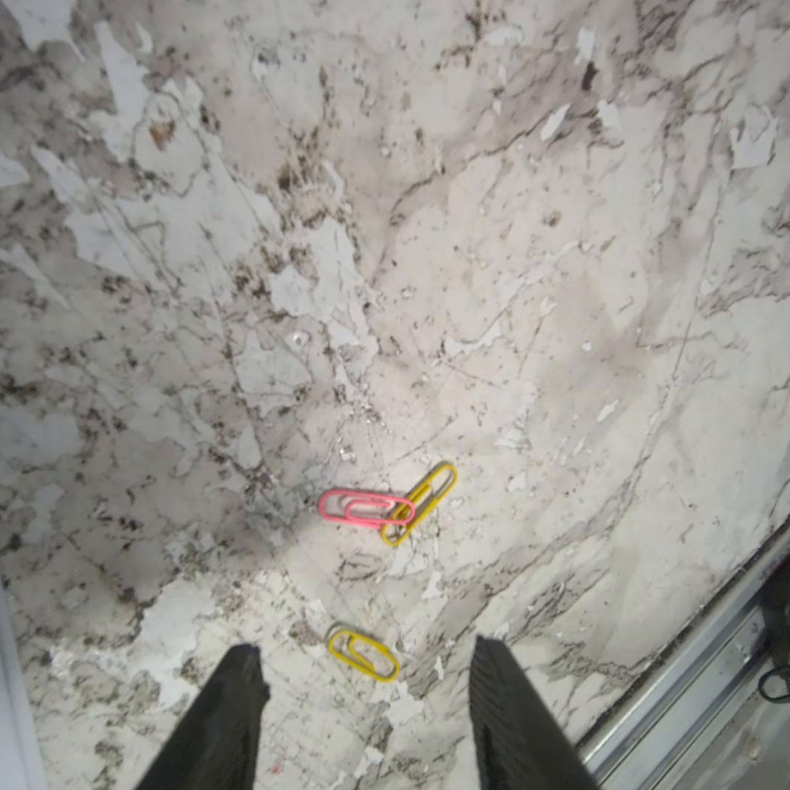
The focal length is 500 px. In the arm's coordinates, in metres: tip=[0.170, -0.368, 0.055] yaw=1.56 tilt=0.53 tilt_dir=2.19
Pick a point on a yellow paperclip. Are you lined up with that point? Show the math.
Yellow paperclip: pixel (419, 498)
Spot straight below the gripper: (289, 564)
Error right in the image ≈ 0.039 m
Error up in the image ≈ 0.010 m
Image right, in the arm's axes = (cos(yaw), sin(yaw)) = (cos(1.56), sin(1.56)) = (0.011, 1.000)
Image up, in the arm's axes = (-sin(yaw), cos(yaw)) = (-1.000, 0.011)
Move = error right × image right + error up × image up = 0.039 × (0.011, 1.000) + 0.010 × (-1.000, 0.011) = (-0.010, 0.039) m
Goal = tip + move = (0.170, -0.368) + (-0.010, 0.039) = (0.160, -0.329) m
Distance to move = √((-0.010)² + 0.039²) = 0.040 m
Lined up (within 0.02 m)? 0.040 ≥ 0.02, so no
